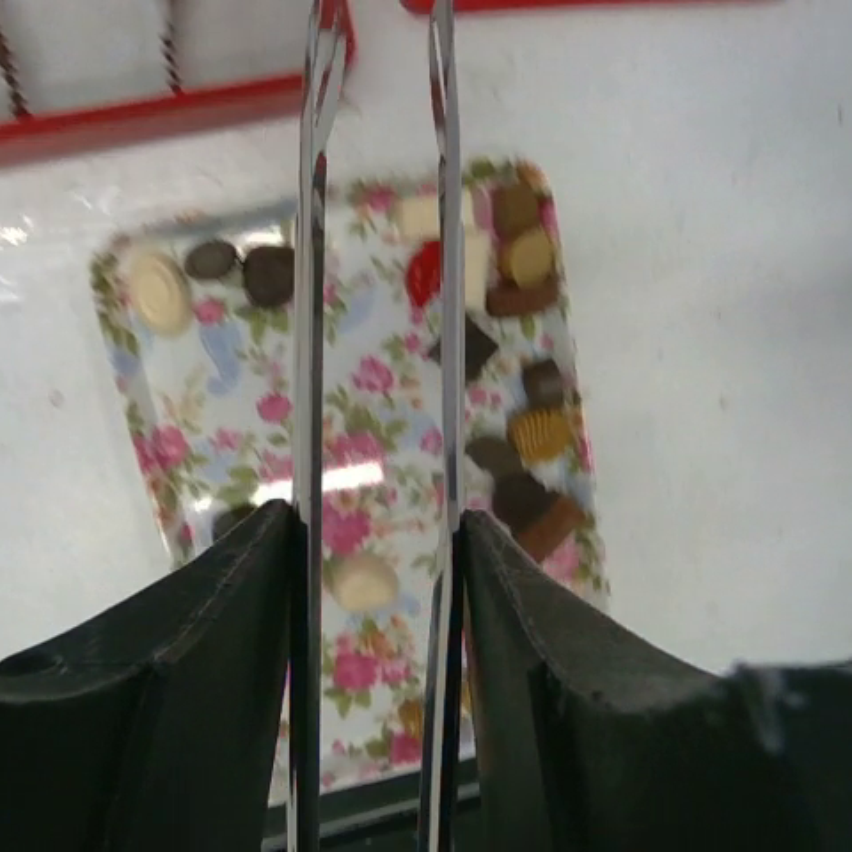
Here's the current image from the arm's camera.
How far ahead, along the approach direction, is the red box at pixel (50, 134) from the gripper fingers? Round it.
0.19 m.
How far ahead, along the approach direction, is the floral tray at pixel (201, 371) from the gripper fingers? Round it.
0.17 m.
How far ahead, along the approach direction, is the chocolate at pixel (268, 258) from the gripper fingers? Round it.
0.20 m.
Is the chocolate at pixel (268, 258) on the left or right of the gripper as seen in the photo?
Left.
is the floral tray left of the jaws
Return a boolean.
True
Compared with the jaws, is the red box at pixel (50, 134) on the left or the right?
Left.
